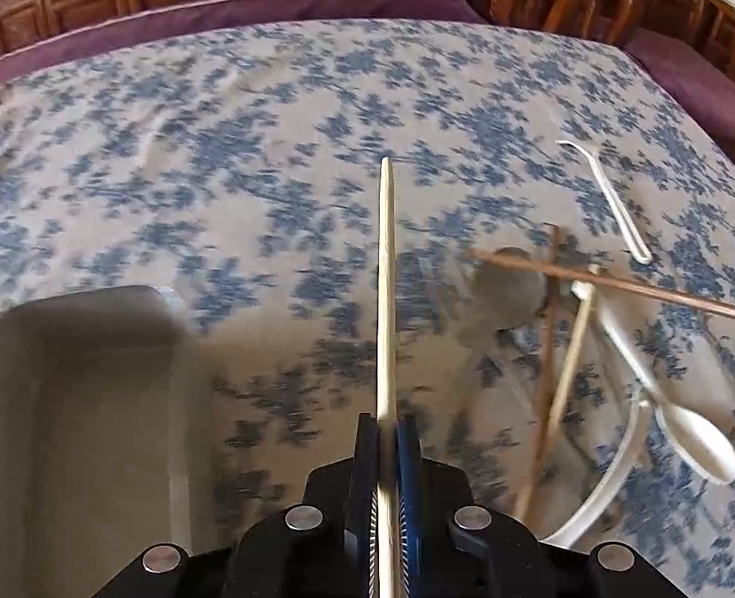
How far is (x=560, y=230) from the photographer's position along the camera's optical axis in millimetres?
307

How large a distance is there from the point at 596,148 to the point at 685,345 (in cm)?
21.4

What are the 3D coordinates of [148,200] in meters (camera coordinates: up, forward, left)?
(0.074, 0.310, 0.164)

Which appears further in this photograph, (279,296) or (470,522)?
(279,296)

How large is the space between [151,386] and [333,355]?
0.331 feet

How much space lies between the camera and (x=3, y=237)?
0.952ft

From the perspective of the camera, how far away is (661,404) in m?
0.222

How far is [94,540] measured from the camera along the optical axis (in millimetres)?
174

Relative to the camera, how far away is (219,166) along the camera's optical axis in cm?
33.5

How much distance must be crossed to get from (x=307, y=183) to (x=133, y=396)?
0.189m

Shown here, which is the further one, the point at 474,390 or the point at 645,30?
the point at 645,30

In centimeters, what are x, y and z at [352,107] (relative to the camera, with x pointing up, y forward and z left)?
(17.4, 39.1, 1.5)

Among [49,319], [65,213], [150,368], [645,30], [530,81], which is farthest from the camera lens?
[645,30]

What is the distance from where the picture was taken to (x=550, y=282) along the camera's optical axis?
0.877ft

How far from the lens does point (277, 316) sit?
0.838ft

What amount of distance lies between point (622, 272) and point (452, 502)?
26.7 centimetres

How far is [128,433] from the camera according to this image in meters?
0.209

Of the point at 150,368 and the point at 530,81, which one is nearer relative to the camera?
the point at 150,368

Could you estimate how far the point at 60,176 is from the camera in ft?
1.093

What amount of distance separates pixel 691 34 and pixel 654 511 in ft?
5.163

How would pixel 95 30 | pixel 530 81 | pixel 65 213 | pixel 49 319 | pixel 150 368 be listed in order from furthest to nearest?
pixel 95 30 > pixel 530 81 > pixel 65 213 > pixel 150 368 > pixel 49 319

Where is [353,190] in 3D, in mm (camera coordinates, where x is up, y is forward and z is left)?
(78, 321, 10)

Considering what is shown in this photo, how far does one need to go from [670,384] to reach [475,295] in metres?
0.138
